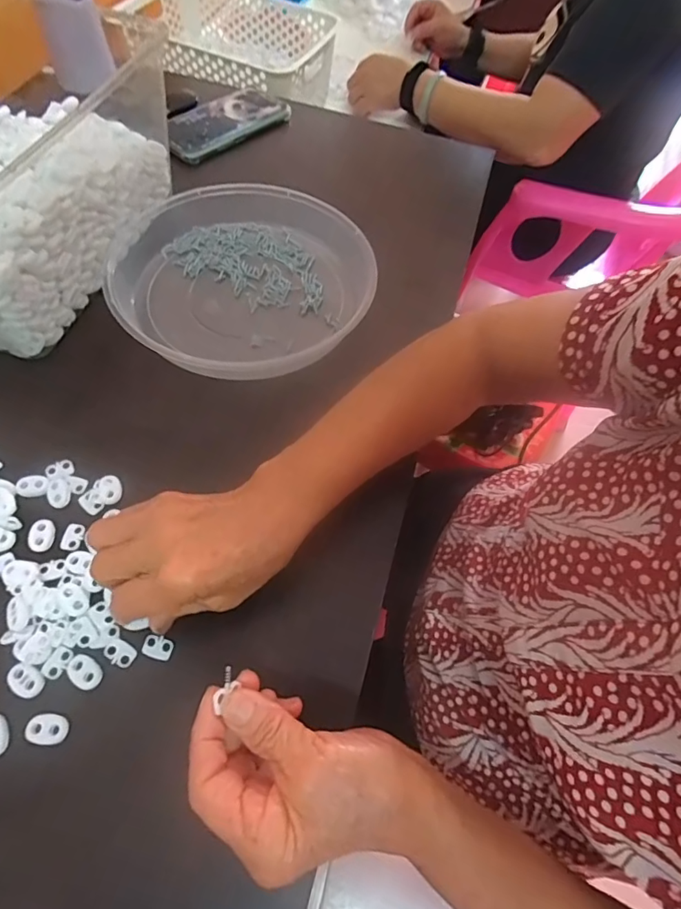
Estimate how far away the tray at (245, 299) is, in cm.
45.4
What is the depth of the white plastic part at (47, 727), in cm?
27.9
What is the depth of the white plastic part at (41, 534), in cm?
33.4
